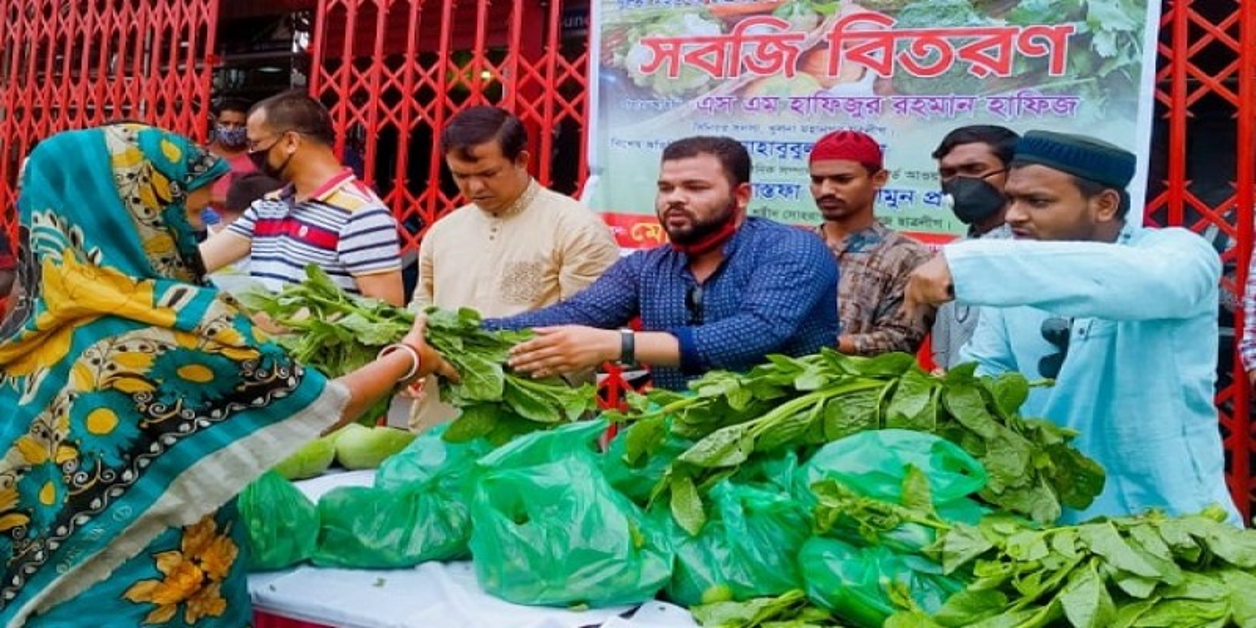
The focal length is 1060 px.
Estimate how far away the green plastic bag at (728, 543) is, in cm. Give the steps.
Edges: (664, 522), (808, 523)
Physical size ~ 20.9 cm
Size in the image = sqrt((808 - 664)**2 + (523 - 522)**2) = 144 px
Distance from the camera = focal length * physical size / size in the image = 1060 * 20.9 / 144 = 153.8 cm
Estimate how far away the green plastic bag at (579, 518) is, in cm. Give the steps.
Edges: (468, 543), (669, 544)
Physical size ~ 29.8 cm
Size in the image = sqrt((669 - 468)**2 + (544 - 543)**2) = 201 px
Distance from the camera = focal length * physical size / size in the image = 1060 * 29.8 / 201 = 157.2 cm
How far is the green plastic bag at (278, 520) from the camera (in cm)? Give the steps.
Edges: (272, 470), (272, 570)
Physical size ~ 17.0 cm
Size in the image = 570 - 470 = 100 px
Distance from the camera = focal length * physical size / size in the image = 1060 * 17.0 / 100 = 180.2 cm
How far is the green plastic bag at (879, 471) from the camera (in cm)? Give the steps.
Edges: (798, 467), (985, 480)
Physical size ~ 27.2 cm
Size in the image = sqrt((985 - 798)**2 + (480 - 467)**2) = 187 px
Distance from the camera = focal length * physical size / size in the image = 1060 * 27.2 / 187 = 154.2 cm
